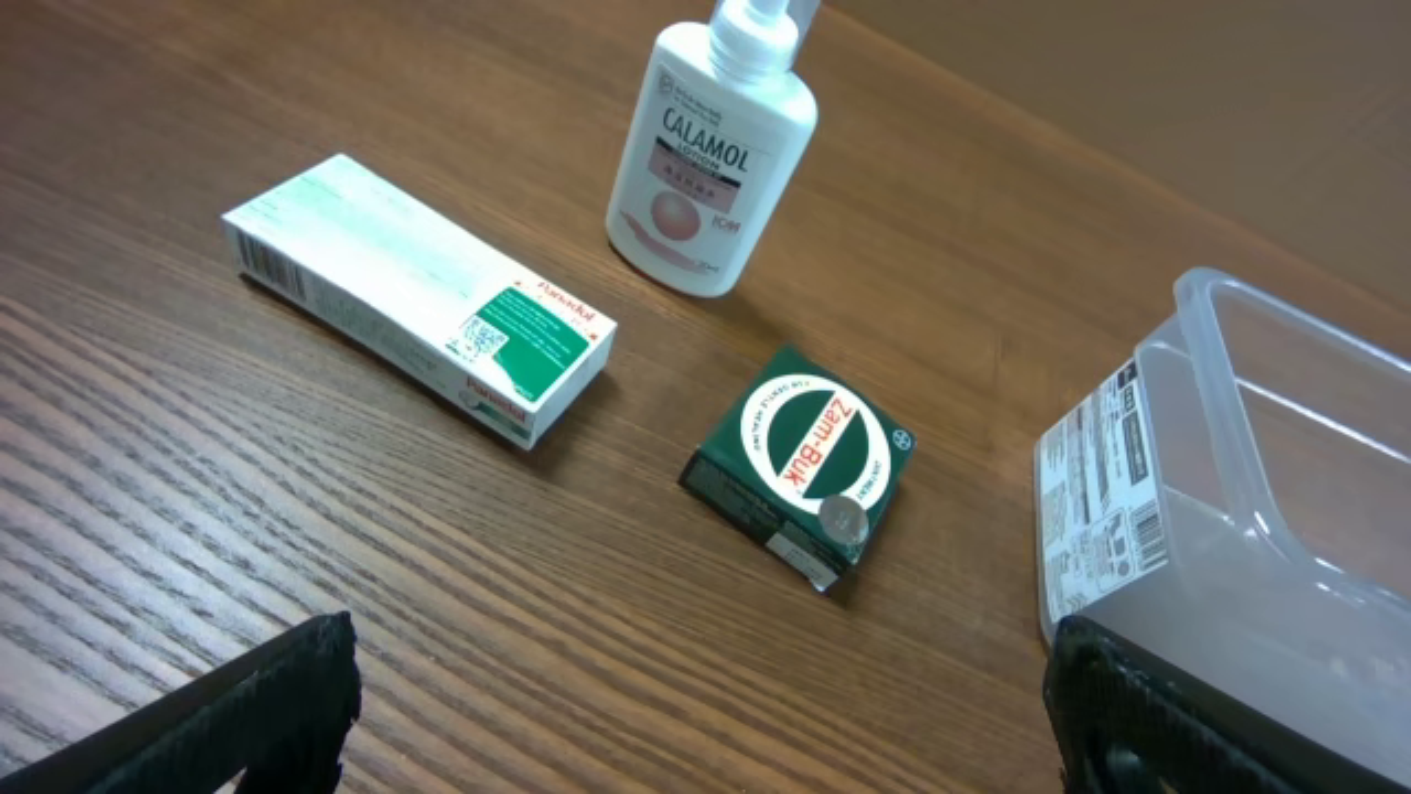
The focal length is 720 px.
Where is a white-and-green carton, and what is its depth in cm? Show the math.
Pixel: (340, 241)
Edge pixels: (264, 194), (579, 391)
Size in pixels = √((579 - 264)² + (391 - 194)²) = 372 px
True size ≈ 12.2 cm
Distance = focal length × true size / size in pixels = 720 × 12.2 / 372 = 23.6 cm
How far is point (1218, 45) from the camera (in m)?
0.490
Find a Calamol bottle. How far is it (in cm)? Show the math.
Pixel: (728, 109)
Edge pixels: (636, 114), (800, 160)
Size in pixels = √((800 - 636)² + (160 - 114)²) = 170 px
True size ≈ 6.2 cm
Distance = focal length × true size / size in pixels = 720 × 6.2 / 170 = 26.3 cm
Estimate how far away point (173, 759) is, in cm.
6.3
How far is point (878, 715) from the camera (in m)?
0.225
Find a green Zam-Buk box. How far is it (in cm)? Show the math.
Pixel: (796, 466)
Edge pixels: (733, 411), (878, 522)
Size in pixels = √((878 - 733)² + (522 - 411)²) = 183 px
True size ≈ 6.1 cm
Distance = focal length × true size / size in pixels = 720 × 6.1 / 183 = 24.0 cm
